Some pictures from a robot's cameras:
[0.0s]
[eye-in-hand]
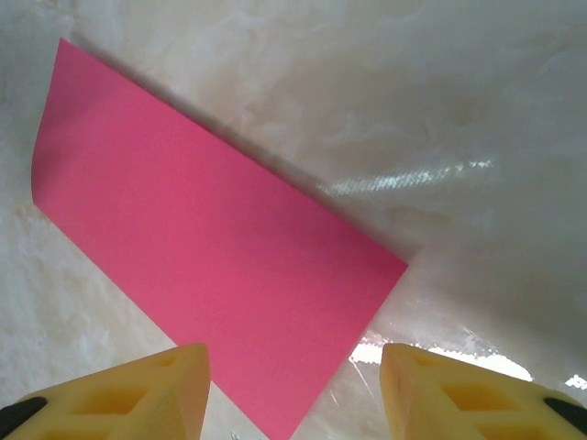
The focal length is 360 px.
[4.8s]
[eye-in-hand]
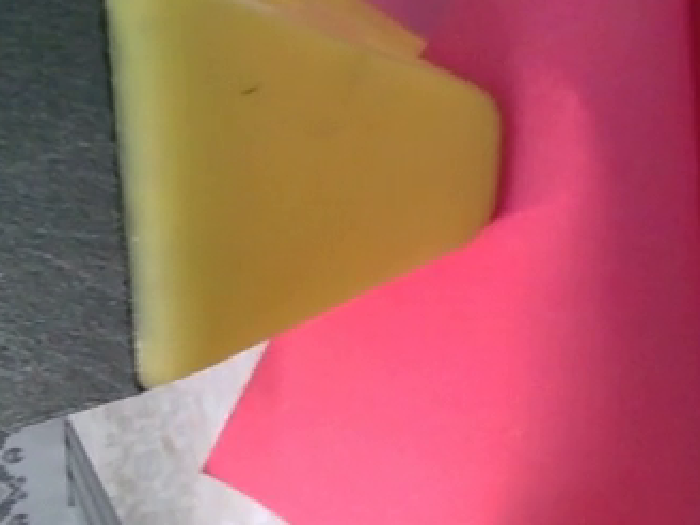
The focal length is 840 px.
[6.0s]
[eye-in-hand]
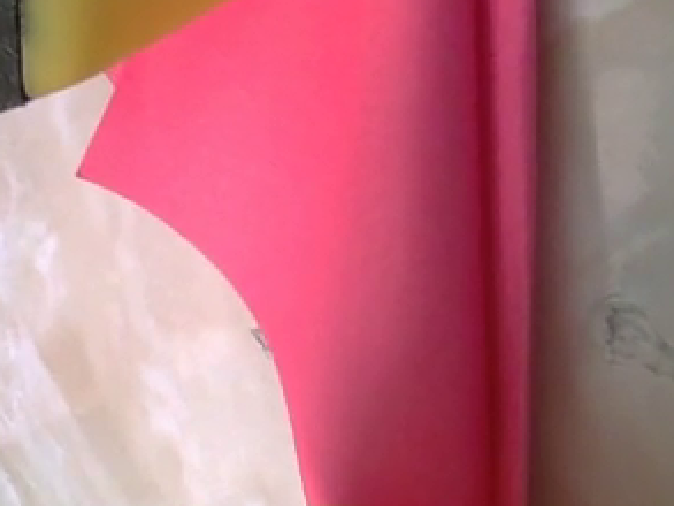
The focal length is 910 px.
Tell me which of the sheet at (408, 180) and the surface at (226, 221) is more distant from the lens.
I think the surface at (226, 221).
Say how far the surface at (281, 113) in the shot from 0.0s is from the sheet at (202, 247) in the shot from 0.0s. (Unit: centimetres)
About 6.8 centimetres, straight-line.
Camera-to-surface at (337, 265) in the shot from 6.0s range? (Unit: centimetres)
Maybe 10.7 centimetres.
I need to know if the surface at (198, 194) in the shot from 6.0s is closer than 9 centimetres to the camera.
nope
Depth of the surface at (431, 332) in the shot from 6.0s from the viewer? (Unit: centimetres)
Close to 9.7 centimetres.
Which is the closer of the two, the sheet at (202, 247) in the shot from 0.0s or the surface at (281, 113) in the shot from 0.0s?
The closer one is the surface at (281, 113) in the shot from 0.0s.
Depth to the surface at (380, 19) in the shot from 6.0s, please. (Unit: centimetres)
It's about 9.2 centimetres away.
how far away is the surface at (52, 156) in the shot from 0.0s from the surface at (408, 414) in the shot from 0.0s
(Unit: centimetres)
approx 22.1 centimetres
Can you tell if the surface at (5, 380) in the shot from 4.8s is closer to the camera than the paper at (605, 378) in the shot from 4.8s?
yep
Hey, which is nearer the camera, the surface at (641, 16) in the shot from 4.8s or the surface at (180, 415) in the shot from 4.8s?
Going with the surface at (641, 16) in the shot from 4.8s.
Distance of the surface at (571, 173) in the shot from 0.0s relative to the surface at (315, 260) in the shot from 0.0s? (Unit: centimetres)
That's roughly 7.7 centimetres.
